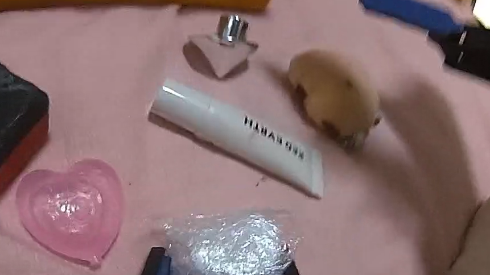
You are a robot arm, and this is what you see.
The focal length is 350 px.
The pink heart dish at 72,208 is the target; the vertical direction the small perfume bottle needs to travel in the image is down.
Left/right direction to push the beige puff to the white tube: left.
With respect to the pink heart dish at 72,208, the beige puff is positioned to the right in the frame.
